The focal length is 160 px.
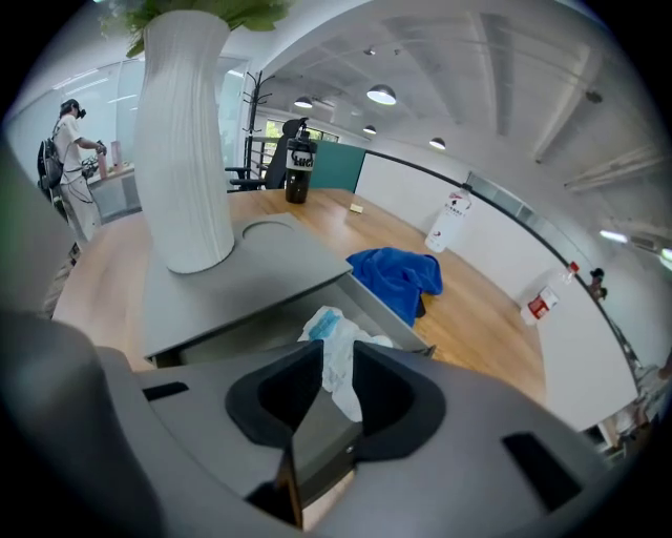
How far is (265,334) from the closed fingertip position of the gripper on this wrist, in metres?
0.097

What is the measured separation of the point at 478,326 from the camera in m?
0.240

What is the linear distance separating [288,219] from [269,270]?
0.448 feet

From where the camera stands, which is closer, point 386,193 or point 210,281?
point 210,281

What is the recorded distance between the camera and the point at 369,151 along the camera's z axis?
0.625 metres

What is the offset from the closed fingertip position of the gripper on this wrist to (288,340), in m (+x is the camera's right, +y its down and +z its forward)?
(-0.048, 0.032, 0.057)

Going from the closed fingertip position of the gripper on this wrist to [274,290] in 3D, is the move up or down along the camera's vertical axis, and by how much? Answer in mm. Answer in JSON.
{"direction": "up", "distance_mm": 27}

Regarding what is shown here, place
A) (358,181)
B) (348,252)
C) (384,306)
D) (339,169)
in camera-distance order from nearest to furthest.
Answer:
(384,306) < (348,252) < (358,181) < (339,169)

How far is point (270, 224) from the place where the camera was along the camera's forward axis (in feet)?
0.823

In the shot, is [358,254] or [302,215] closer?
[358,254]

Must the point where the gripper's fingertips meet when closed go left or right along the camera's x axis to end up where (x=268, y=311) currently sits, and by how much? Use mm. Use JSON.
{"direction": "left", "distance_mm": 60}

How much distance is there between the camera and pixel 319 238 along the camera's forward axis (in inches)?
13.61

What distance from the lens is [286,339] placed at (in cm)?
16.4

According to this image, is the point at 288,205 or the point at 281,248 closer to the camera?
the point at 281,248

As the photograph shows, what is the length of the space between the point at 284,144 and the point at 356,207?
1.138m

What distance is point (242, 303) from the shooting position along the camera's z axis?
134 mm

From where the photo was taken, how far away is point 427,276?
0.905 ft

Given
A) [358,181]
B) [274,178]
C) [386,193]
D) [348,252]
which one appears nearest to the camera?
[348,252]

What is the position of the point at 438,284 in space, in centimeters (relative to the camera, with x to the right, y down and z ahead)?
(19.7, 3.7, 27.8)

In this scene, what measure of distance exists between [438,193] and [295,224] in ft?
1.675

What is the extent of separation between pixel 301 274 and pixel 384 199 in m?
0.604

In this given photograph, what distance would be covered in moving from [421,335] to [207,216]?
0.299 m

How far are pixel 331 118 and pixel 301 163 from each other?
566.1 centimetres

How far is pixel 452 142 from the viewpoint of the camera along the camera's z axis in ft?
12.858

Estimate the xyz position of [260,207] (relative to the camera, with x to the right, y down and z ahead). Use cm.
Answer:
(-21.5, -16.2, 40.5)

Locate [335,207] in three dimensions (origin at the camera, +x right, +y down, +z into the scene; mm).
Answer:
(-7, -196, 519)

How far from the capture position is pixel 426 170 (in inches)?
18.95
